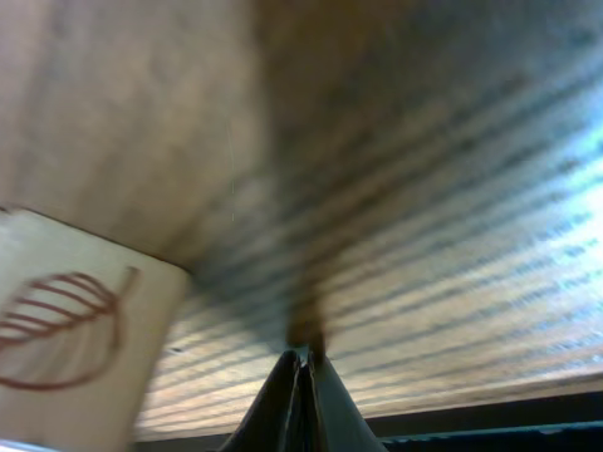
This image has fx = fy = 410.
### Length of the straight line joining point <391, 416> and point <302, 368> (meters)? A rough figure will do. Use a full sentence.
The straight-line distance between point <391, 416> and point <302, 368> is 0.06 meters.

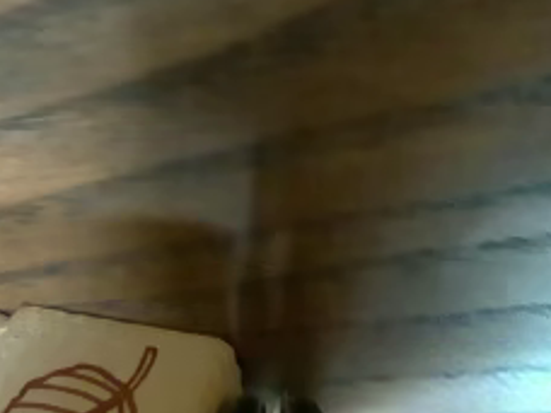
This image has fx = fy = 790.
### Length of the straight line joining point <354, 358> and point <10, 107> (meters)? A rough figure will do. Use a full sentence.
The straight-line distance between point <354, 358> and point <10, 107> is 0.05 meters.

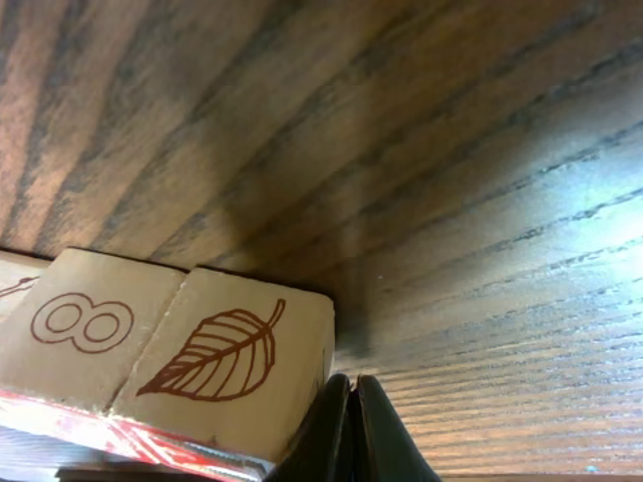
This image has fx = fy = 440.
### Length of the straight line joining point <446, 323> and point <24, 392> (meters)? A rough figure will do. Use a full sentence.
The straight-line distance between point <446, 323> and point <24, 392> is 0.08 meters.

